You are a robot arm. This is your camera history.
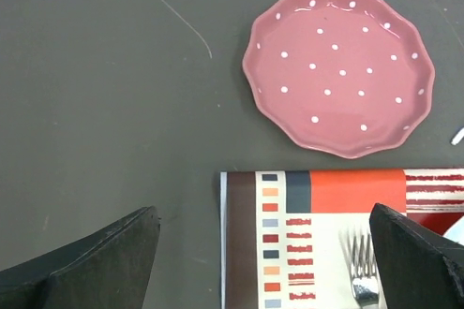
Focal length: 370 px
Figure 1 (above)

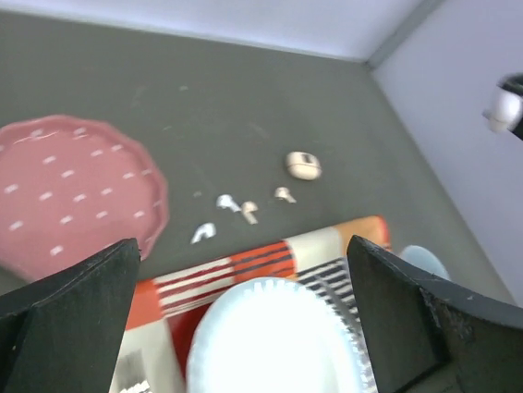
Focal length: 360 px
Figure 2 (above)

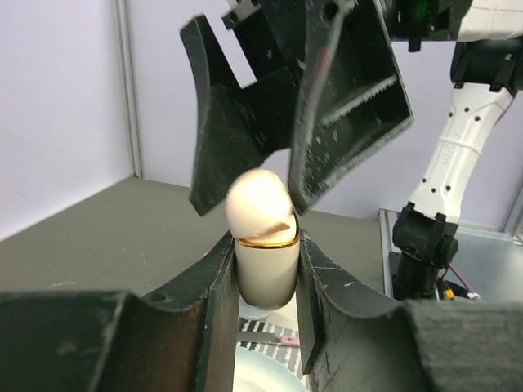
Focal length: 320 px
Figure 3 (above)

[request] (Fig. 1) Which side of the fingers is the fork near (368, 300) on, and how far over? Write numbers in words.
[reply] Right by ten centimetres
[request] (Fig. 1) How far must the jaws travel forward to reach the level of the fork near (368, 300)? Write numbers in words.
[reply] Four centimetres
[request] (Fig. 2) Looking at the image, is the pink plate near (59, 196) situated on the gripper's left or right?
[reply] Left
